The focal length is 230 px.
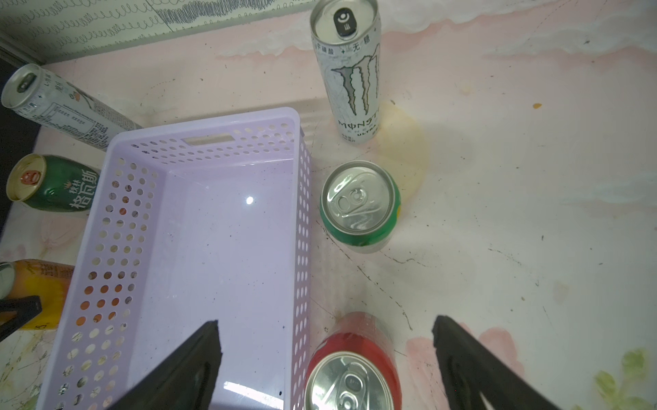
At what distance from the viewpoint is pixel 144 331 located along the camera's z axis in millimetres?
303

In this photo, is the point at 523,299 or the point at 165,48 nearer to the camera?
the point at 523,299

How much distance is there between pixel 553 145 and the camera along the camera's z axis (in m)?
0.257

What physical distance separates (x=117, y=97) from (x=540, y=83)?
686 mm

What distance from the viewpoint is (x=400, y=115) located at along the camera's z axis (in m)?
0.307

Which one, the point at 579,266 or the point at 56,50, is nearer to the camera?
the point at 579,266

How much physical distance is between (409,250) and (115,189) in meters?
0.367

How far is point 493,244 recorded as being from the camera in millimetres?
245

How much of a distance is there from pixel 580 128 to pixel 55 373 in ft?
1.977

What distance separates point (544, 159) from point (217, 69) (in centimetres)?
49.1

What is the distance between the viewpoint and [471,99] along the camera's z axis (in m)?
0.292

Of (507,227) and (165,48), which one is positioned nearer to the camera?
(507,227)

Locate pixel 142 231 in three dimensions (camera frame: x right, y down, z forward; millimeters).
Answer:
(-254, 40, 319)

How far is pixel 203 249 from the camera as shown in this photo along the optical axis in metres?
0.316

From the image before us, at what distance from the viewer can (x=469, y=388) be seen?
0.075m

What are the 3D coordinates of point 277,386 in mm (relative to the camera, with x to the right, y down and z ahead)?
(-53, 191, 252)

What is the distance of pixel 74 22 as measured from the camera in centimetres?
47.7

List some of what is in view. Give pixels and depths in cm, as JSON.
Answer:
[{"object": "dark green-and-white can", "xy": [53, 185], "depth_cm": 26.2}, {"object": "red can", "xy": [351, 383], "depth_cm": 14.2}, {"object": "green can", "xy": [358, 204], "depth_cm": 17.1}]
